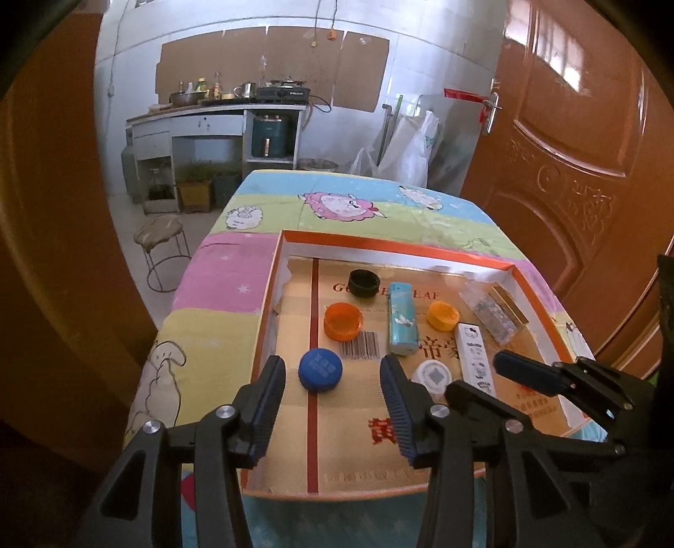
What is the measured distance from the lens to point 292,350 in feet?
0.610

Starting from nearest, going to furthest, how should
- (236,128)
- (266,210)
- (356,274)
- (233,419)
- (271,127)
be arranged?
(233,419) → (356,274) → (266,210) → (236,128) → (271,127)

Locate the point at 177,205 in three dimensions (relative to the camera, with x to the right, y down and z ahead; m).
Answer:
(-1.107, -0.627, 1.495)

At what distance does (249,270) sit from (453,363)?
209 mm

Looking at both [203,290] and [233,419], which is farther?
[203,290]

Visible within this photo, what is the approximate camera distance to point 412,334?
192 millimetres

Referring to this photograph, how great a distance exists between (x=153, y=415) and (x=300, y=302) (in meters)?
0.151

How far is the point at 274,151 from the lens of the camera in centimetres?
141.6

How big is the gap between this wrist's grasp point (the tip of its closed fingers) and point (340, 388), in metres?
0.050

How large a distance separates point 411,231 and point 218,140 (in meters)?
1.745

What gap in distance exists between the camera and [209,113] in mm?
1109

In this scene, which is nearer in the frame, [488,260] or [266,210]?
[488,260]

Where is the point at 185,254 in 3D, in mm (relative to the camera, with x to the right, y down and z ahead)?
(-818, -222, 1239)

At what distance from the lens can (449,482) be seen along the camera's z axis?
0.046 meters

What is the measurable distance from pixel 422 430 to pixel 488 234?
480mm

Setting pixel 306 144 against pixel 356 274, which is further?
pixel 306 144

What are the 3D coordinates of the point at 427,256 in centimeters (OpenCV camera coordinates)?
(10.5, -4.3, 27.8)

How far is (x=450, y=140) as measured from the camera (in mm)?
1283

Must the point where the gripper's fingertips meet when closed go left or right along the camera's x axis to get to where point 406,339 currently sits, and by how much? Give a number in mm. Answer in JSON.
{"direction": "right", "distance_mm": 54}

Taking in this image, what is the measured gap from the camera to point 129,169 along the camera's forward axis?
4.322 feet

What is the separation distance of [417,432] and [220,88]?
2.196 metres

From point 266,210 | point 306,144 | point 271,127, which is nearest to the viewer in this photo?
point 266,210

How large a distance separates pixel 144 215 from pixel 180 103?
87.1cm

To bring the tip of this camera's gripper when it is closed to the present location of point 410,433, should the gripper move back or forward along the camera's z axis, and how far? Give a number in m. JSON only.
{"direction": "back", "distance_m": 0.059}

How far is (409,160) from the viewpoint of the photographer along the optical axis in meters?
1.221

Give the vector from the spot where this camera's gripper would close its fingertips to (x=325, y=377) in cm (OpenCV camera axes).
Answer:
(-0.6, 1.9, 3.2)

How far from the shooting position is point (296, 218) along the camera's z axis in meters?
0.342
